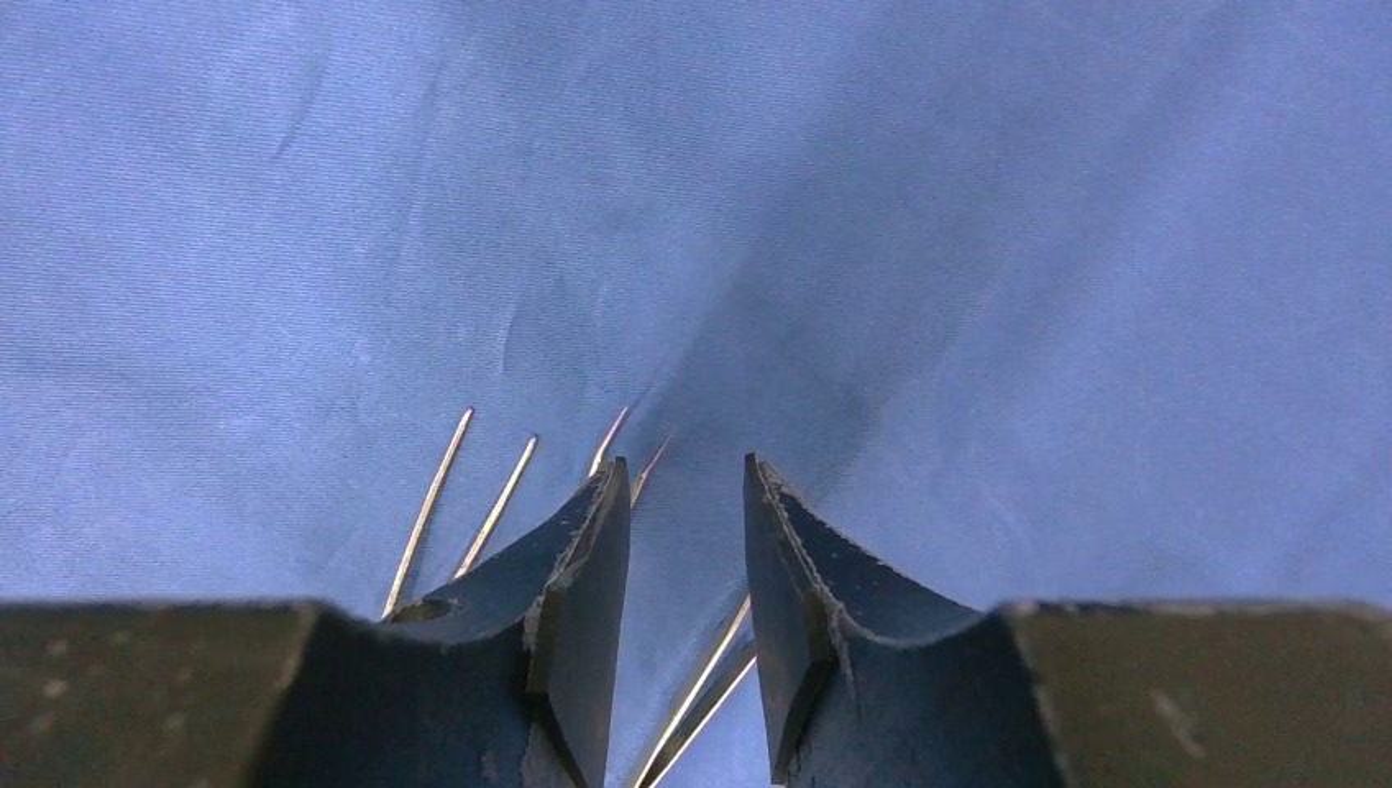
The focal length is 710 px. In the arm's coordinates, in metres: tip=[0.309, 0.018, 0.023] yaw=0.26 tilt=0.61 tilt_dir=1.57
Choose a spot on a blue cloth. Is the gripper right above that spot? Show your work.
Blue cloth: pixel (959, 247)
Going straight down, the gripper lands at: (675, 455)
Gap right in the image ≈ 0.063 m
Gap up in the image ≈ 0.046 m
Image right, in the arm's axes = (cos(yaw), sin(yaw)) = (cos(0.26), sin(0.26)) = (0.966, 0.257)
Image up, in the arm's axes = (-sin(yaw), cos(yaw)) = (-0.257, 0.966)
Move = gap right × image right + gap up × image up = 0.063 × (0.966, 0.257) + 0.046 × (-0.257, 0.966) = (0.049, 0.061) m
Target = tip + move = (0.309, 0.018) + (0.049, 0.061) = (0.358, 0.079) m
Distance to move = √(0.049² + 0.061²) = 0.078 m
Lined up (within 0.02 m)? 0.078 ≥ 0.02, so no
